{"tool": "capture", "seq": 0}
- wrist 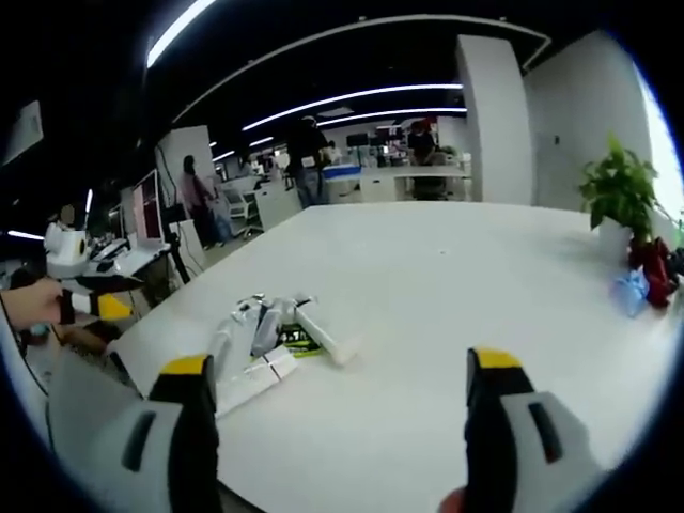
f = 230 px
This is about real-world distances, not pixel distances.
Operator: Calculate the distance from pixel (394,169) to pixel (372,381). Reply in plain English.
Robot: The distance is about 3.01 metres.
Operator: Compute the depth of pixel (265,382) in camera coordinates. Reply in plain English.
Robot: Estimated at 0.25 metres.
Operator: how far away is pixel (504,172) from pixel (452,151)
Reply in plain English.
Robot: I get 2.50 metres.
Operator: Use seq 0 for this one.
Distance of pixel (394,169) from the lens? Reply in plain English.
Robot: 2.86 metres, roughly.
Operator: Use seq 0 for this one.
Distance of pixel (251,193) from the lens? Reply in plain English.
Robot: It's 3.19 metres away.
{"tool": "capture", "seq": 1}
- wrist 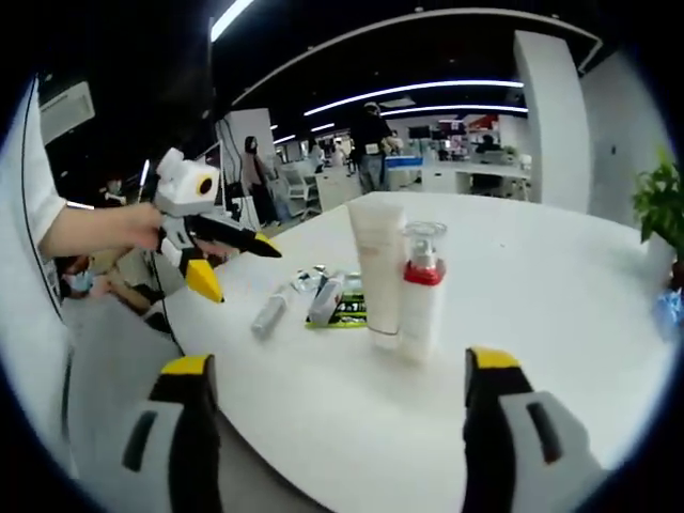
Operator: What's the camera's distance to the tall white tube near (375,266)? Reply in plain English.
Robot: The tall white tube near (375,266) sits about 0.23 metres away.
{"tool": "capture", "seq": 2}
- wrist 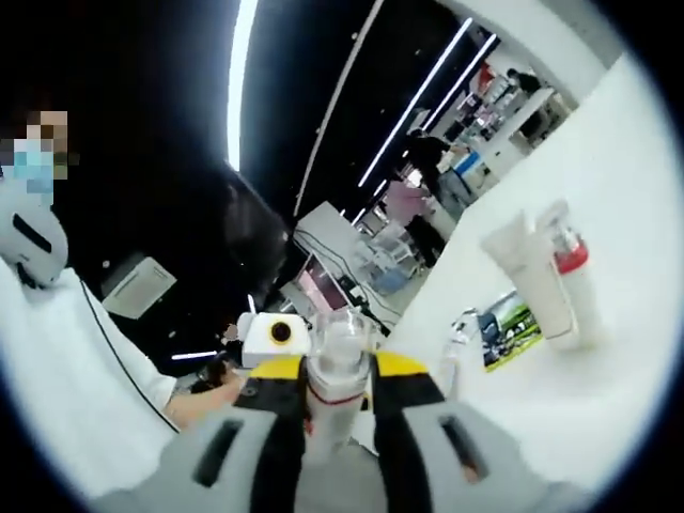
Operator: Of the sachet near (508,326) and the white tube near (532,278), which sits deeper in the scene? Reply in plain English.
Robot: It would be the sachet.
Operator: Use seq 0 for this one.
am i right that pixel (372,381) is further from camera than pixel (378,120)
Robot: no
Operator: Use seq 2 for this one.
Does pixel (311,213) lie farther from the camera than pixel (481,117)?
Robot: yes
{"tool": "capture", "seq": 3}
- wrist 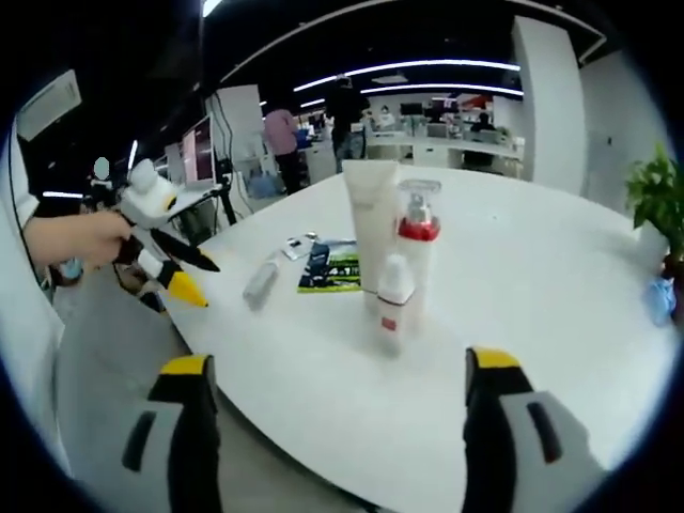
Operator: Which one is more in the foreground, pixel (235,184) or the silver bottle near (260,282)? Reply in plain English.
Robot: The closer one is the silver bottle near (260,282).
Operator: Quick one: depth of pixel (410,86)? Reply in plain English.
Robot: 4.12 metres.
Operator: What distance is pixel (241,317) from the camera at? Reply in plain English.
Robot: Pixel (241,317) sits about 0.30 metres away.
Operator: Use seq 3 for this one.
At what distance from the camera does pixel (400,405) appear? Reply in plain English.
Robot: Close to 0.17 metres.
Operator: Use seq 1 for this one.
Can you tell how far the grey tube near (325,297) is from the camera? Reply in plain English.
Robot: The grey tube near (325,297) sits about 0.35 metres away.
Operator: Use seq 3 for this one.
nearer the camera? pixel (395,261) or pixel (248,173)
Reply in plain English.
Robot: Pixel (395,261) is closest.
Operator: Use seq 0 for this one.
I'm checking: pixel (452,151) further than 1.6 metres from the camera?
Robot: yes
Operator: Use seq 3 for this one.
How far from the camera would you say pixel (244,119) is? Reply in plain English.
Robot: 3.72 metres.
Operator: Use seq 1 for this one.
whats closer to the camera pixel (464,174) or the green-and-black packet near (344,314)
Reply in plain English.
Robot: the green-and-black packet near (344,314)
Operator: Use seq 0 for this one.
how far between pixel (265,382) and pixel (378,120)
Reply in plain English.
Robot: approx 5.92 metres
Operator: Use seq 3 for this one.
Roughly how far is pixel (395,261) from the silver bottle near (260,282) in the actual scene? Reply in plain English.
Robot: 0.23 metres
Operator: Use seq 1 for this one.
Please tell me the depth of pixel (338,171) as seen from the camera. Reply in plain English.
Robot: It's roughly 2.86 metres from the lens.
